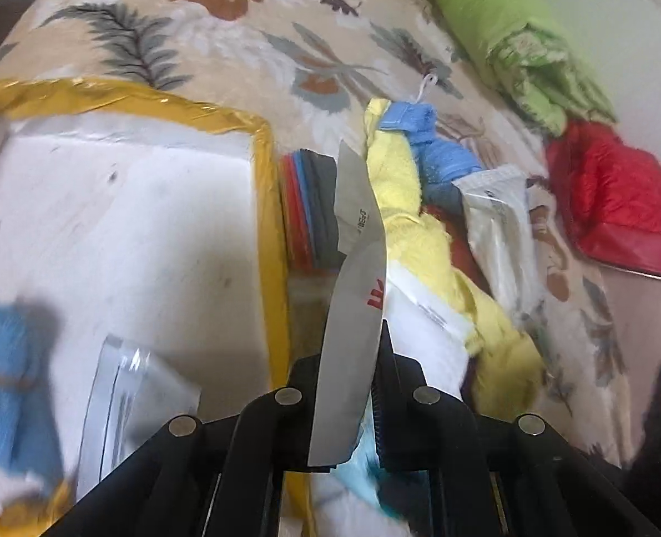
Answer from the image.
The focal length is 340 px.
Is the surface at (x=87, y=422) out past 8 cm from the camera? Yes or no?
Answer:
Yes.
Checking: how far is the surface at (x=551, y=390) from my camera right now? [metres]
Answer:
Approx. 0.271 m.
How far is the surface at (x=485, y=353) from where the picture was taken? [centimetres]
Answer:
Approx. 19.8 cm.
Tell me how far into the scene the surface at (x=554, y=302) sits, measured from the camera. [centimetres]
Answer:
Approx. 33.0 cm.
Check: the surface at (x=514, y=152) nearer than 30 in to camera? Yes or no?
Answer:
Yes.
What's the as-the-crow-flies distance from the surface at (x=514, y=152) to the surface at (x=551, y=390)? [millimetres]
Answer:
Approx. 320 mm.
